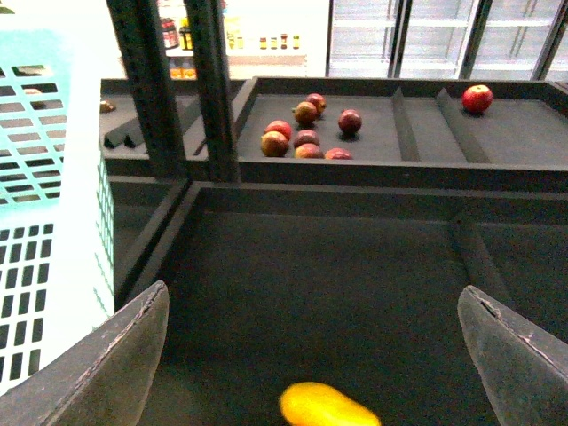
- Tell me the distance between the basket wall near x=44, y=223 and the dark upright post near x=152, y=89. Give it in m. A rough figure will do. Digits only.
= 0.35
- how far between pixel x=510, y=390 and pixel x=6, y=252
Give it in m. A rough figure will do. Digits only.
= 0.44
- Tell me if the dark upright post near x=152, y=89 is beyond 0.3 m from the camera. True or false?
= true
